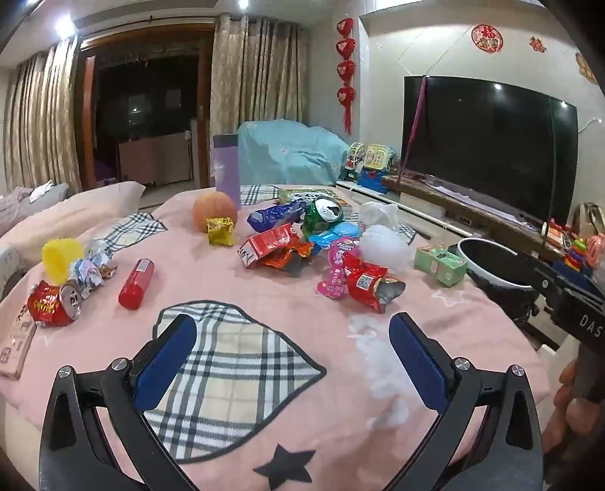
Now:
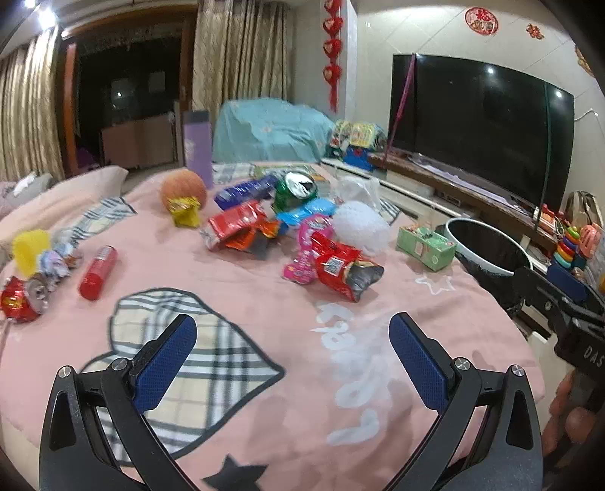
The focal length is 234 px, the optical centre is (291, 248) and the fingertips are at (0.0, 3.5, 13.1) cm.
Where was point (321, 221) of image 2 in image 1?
[349, 243]
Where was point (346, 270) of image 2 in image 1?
[375, 285]
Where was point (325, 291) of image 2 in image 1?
[355, 305]
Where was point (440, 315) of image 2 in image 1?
[454, 325]
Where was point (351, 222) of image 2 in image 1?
[376, 244]
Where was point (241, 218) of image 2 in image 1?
[277, 239]
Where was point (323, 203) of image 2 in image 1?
[348, 226]
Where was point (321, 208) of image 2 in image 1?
[347, 231]
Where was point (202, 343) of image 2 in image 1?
[249, 348]
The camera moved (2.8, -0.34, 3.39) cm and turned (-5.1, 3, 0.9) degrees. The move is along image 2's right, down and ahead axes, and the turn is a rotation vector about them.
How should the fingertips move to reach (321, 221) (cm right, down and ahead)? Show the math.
Same point in image 1: (349, 243)
Lens distortion: too large to triangulate
Depth ≈ 30.2 cm
Right of the camera ≈ 4.0 cm
Down from the camera ≈ -3.4 cm
Offset = (right, down, depth) - fingertips = (4.0, -3.4, 30.2) - (0.0, 3.5, 13.1) = (4.0, -6.9, 17.1) cm
Would closing now pinch that exact spot? no
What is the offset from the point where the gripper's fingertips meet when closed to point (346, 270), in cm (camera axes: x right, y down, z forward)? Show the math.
Same point in image 1: (375, 285)
Lens distortion: too large to triangulate
Depth ≈ 21.2 cm
Right of the camera = (x - centre x) · depth / focal length = (346 - 291) · 21.2 / 234 = 5.0 cm
Down from the camera = (y - centre y) · depth / focal length = (270 - 248) · 21.2 / 234 = 2.0 cm
Offset = (right, down, depth) - fingertips = (5.0, 2.0, 21.2) - (0.0, 3.5, 13.1) = (5.0, -1.5, 8.1) cm
Would closing now pinch that exact spot? no
